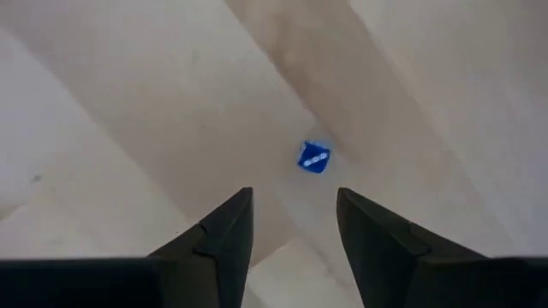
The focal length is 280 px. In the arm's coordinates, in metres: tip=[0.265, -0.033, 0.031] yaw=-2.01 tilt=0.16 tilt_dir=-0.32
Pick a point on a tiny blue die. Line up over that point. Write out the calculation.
Tiny blue die: pixel (314, 158)
Going straight down, the gripper lands at: (293, 170)
Gap right in the picture ≈ 0.010 m
Gap up in the picture ≈ 0.008 m
Picture right, in the arm's axes = (cos(yaw), sin(yaw)) = (cos(-2.01), sin(-2.01)) = (-0.425, -0.905)
Picture up, in the arm's axes = (-sin(yaw), cos(yaw)) = (0.905, -0.425)
Move = gap right · picture right + gap up · picture up = 0.010 · (-0.425, -0.905) + 0.008 · (0.905, -0.425) = (0.003, -0.012) m
Goal = tip + move = (0.265, -0.033) + (0.003, -0.012) = (0.268, -0.045) m
Length of the move = √(0.003² + (-0.012)²) = 0.012 m
Lined up to begin with (within 0.02 m)? 0.012 < 0.02, so yes
